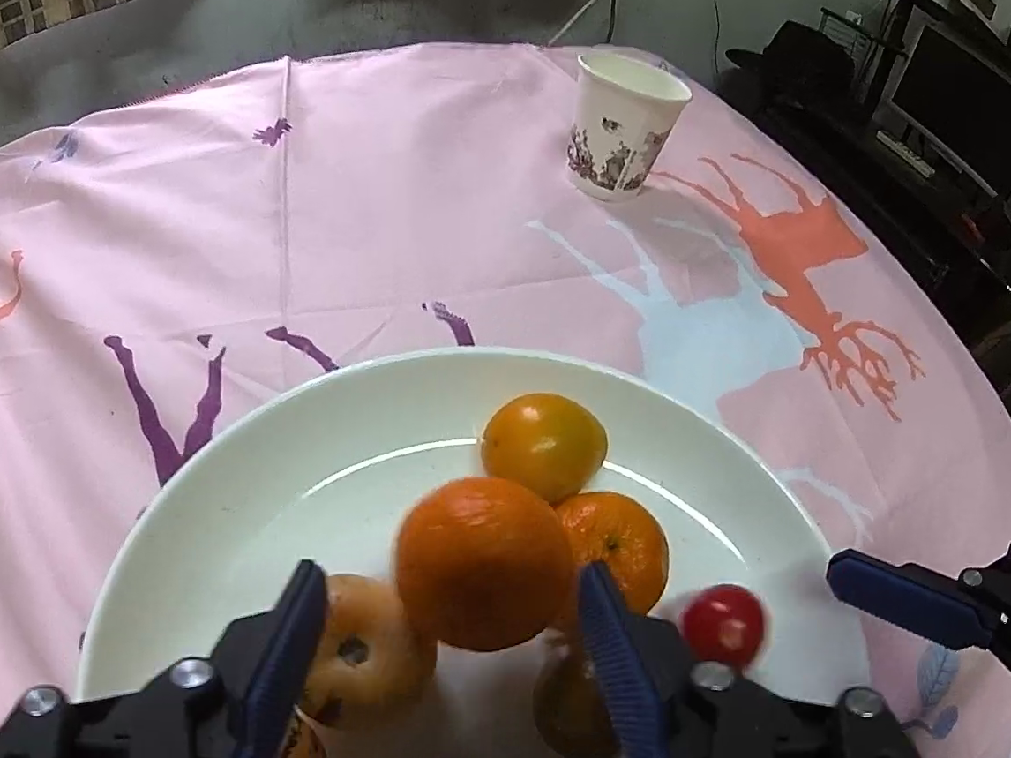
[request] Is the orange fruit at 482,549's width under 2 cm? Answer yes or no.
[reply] No
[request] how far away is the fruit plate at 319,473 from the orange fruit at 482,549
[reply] 7.8 cm
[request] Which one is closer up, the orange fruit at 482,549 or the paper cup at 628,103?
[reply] The orange fruit
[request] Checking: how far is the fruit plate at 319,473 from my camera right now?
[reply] 18.1 cm
